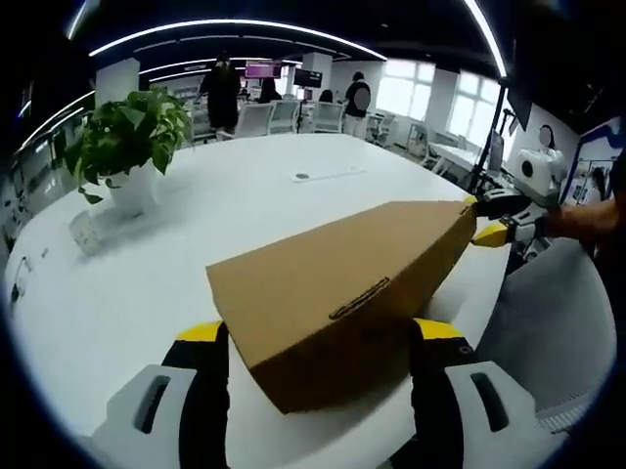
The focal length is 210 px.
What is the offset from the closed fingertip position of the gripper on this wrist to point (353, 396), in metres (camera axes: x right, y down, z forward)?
(0.040, 0.133, 0.052)

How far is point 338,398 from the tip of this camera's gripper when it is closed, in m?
0.143

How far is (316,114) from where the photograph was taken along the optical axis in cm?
303.7

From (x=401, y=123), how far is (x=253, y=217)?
554.6 cm

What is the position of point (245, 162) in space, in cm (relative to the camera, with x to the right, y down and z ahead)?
(-26.4, -24.5, 66.3)

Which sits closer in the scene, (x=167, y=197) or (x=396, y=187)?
(x=167, y=197)

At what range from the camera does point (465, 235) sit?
0.594 ft

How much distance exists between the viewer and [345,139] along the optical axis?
115.6 cm

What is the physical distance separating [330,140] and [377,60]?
228.87 inches

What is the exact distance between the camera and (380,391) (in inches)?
7.11

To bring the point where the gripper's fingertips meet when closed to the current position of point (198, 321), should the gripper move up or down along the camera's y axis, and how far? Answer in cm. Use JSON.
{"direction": "down", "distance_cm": 6.8}

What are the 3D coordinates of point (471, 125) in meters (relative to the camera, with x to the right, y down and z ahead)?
(3.471, -2.449, 3.307)

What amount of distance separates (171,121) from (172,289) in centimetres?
39.8

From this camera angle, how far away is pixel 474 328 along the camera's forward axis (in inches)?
9.68

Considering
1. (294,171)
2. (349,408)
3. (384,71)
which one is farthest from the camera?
(384,71)

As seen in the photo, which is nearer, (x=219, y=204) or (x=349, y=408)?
(x=349, y=408)

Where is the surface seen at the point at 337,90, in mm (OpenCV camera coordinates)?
(569, -4586, 5526)

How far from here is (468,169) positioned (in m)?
1.741

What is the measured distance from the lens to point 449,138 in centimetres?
366.5

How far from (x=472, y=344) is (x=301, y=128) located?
4275 millimetres

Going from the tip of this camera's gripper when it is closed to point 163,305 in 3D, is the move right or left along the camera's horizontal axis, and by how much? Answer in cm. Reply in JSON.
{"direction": "left", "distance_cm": 22.4}

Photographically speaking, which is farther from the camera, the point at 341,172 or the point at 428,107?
the point at 428,107

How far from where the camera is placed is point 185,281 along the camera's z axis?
10.40 inches

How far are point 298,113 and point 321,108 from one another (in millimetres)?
928

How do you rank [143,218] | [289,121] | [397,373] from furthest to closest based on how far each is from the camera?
[289,121] > [143,218] > [397,373]

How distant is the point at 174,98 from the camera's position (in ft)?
1.126

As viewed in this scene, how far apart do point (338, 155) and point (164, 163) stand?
2.244 ft
